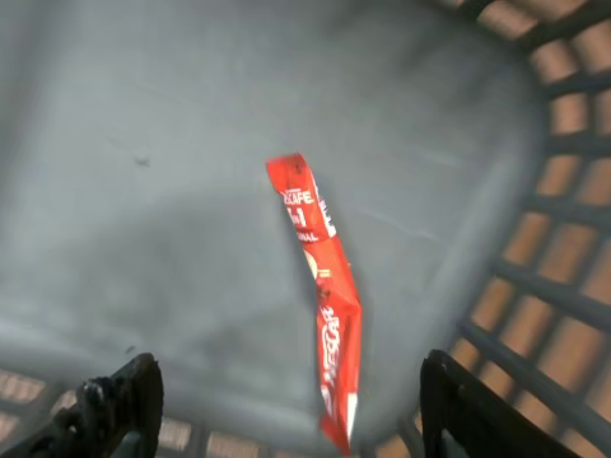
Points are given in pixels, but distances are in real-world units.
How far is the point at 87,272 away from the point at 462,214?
0.628ft

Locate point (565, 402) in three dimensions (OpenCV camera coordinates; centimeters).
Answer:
(9.9, 6.6, 15.8)

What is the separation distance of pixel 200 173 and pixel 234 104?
0.04m

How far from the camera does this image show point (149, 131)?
0.19 m

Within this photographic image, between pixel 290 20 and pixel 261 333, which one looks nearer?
pixel 290 20

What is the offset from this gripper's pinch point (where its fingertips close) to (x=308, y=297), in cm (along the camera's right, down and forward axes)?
(0.5, 0.1, 11.9)

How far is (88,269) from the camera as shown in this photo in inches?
7.84

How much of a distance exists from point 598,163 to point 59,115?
23.6 cm

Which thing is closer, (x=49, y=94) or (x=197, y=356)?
(x=49, y=94)

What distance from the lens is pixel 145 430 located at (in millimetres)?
76

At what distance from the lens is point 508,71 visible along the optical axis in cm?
19.8

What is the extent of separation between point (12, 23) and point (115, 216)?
0.306 ft

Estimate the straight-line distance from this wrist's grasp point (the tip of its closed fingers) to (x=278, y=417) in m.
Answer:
0.14

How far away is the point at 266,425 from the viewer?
0.711 ft

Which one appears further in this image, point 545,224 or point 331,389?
point 331,389

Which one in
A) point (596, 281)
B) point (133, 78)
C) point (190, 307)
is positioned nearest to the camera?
point (596, 281)

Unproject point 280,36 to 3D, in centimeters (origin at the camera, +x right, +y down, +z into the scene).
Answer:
(-1.1, -8.8, 18.7)

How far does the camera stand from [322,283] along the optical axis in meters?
0.20

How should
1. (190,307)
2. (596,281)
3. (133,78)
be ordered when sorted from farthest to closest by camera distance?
(190,307)
(133,78)
(596,281)

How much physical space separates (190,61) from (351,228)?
0.360ft

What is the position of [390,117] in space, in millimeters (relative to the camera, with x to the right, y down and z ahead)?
(41, -54, 201)

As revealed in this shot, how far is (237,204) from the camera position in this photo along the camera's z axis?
0.661ft

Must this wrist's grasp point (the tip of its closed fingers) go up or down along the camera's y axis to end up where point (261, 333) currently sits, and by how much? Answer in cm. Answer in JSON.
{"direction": "down", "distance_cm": 2.1}

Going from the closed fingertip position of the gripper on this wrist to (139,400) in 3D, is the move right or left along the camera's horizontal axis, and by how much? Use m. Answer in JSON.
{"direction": "left", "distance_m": 0.027}

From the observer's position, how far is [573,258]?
0.17 meters

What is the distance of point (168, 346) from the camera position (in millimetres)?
211

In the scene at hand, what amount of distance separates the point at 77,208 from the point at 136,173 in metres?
0.03
